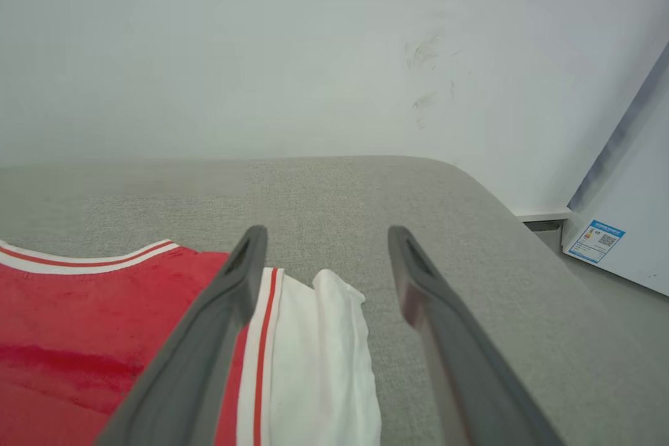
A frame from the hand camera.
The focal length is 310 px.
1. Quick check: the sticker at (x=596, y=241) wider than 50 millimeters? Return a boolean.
true
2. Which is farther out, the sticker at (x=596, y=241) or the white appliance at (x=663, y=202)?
The sticker, by depth.
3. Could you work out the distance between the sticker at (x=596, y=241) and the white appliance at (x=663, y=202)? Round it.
The distance is about 6 inches.
